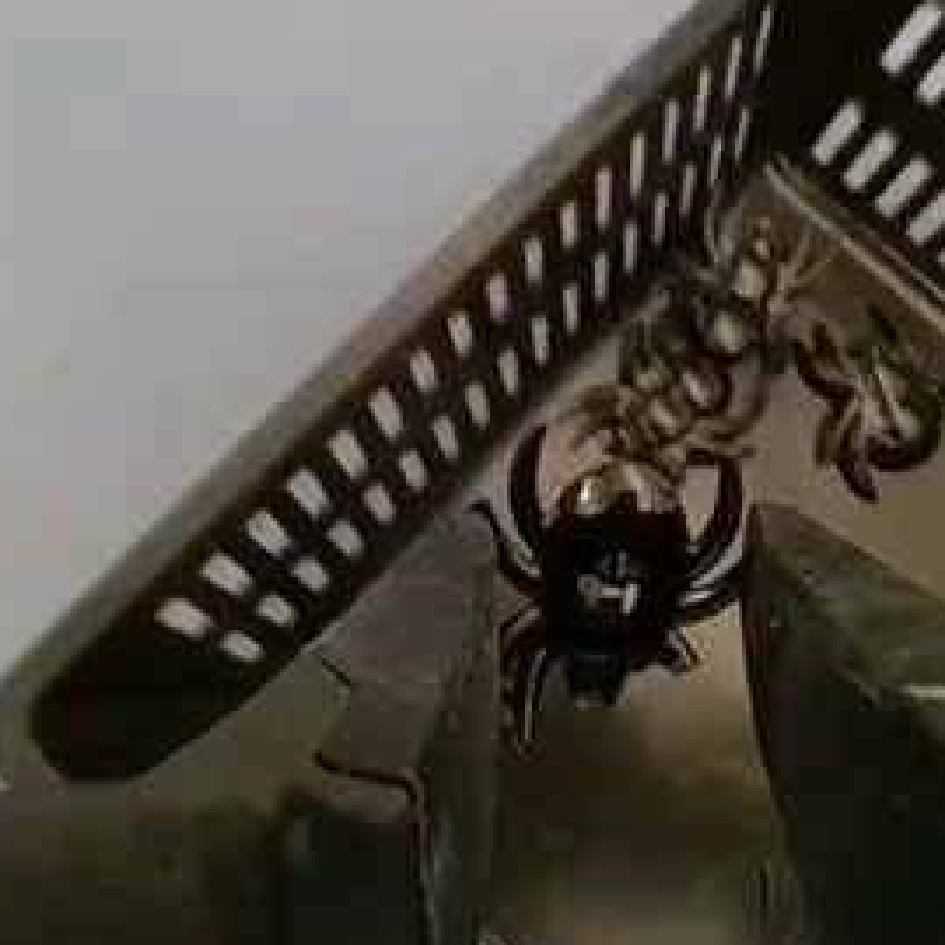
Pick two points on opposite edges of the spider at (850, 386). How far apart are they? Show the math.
Physical size: about 2.6 cm
Endpoints: (809, 345), (925, 461)
Size in the image = sqrt((925 - 809)^2 + (461 - 345)^2) = 164 px
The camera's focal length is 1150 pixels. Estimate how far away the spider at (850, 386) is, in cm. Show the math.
Distance from the camera = focal length * physical size / size in the image = 1150 * 2.6 / 164 = 18.2 cm
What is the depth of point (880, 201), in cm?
18.7
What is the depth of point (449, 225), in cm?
19.4
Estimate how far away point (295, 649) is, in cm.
17.4
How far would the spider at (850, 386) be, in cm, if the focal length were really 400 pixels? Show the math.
Distance from the camera = focal length * physical size / size in the image = 400 * 2.6 / 164 = 6.3 cm
